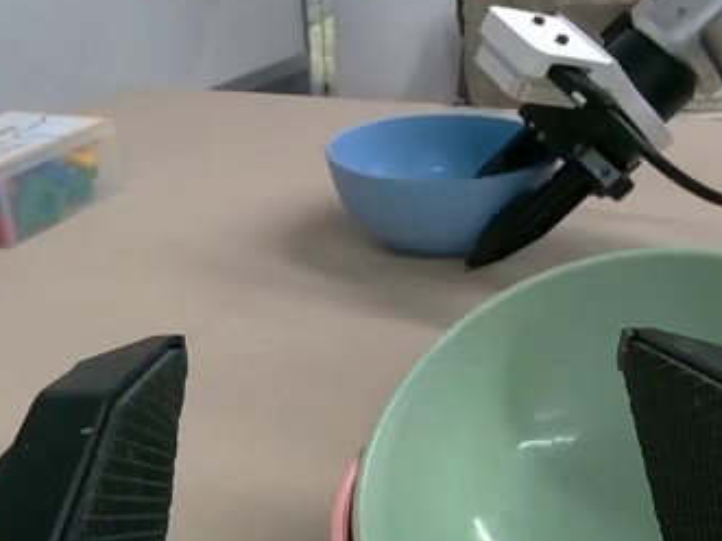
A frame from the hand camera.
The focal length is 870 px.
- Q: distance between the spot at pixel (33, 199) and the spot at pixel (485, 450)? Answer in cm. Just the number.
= 41.8
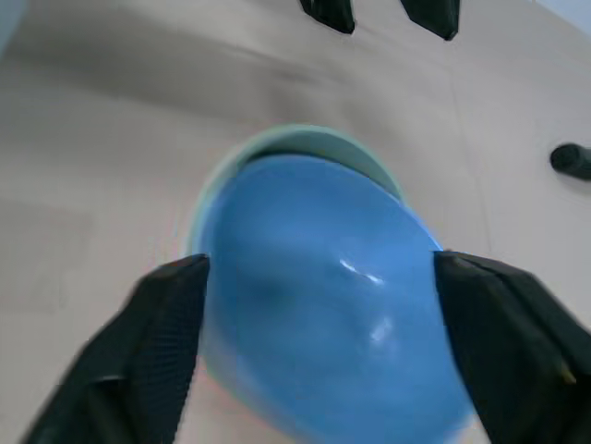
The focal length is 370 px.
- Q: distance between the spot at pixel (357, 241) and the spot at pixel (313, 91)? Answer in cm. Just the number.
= 17.4
